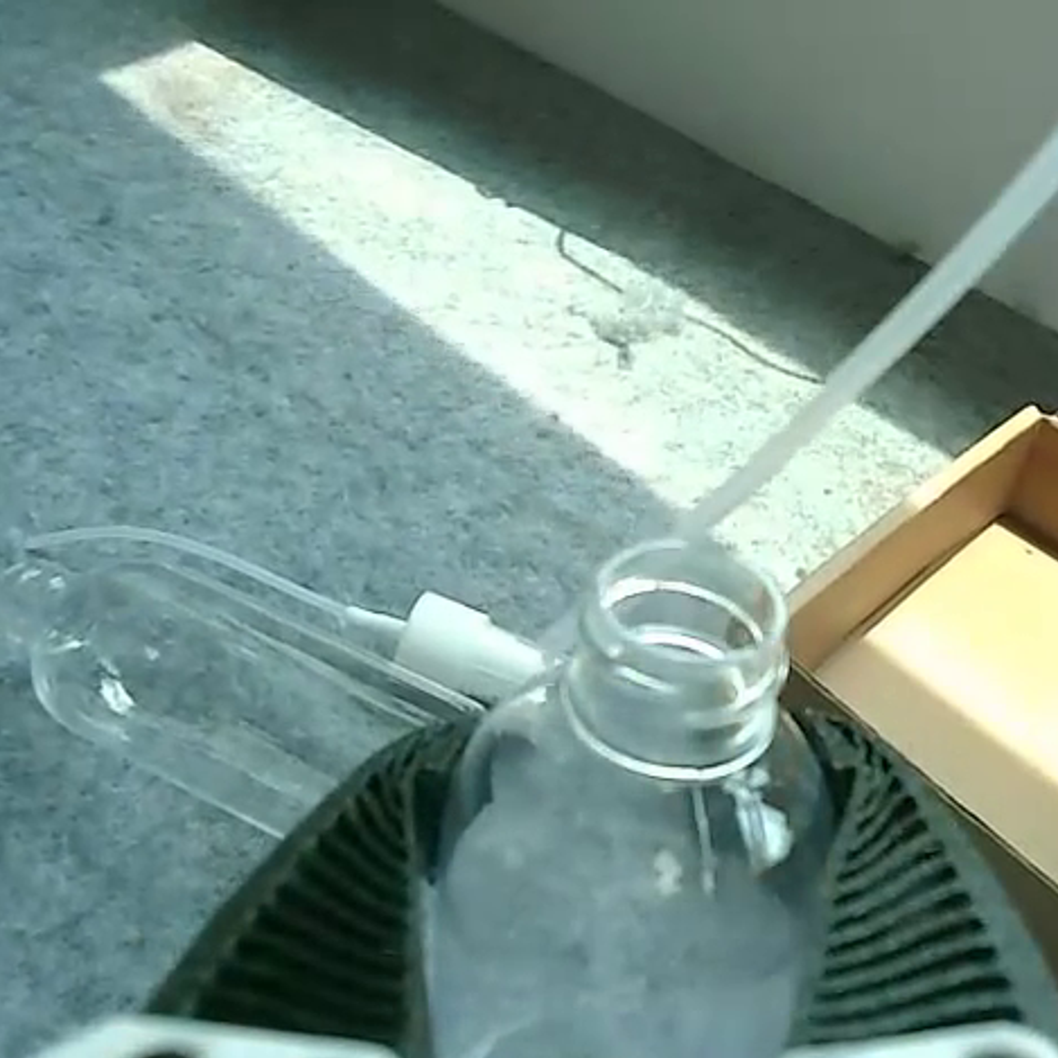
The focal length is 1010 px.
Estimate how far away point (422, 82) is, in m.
0.523
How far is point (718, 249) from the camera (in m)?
0.452
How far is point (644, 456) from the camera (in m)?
0.337
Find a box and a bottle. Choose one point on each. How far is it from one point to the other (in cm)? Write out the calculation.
Box: at (1034, 614), depth ~ 31.3 cm
Bottle: at (628, 912), depth ~ 10.7 cm
Offset across the image ~ 11.8 cm
Depth offset = 31.3 - 10.7 = 20.6 cm
Straight-line distance = sqrt(offset across the image**2 + depth offset**2) = sqrt(11.8**2 + 20.6**2) = 23.7 cm
